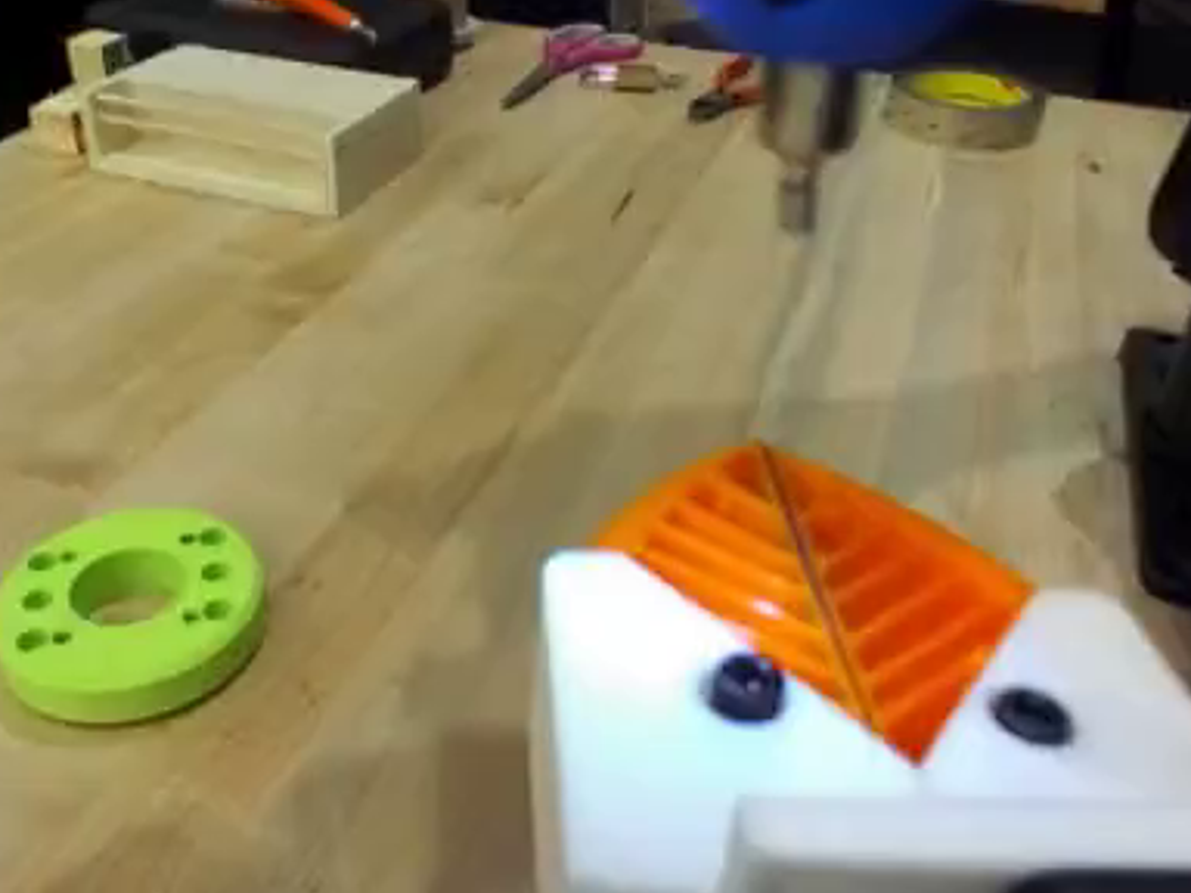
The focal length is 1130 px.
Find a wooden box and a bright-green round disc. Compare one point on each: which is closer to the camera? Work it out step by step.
Wooden box: pixel (234, 128), depth ≈ 68.8 cm
Bright-green round disc: pixel (125, 618), depth ≈ 38.8 cm
Depths: 38.8 < 68.8
Closer to the camera: bright-green round disc
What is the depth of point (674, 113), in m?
0.832
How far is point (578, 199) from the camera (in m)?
0.696
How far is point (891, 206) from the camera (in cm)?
69.6
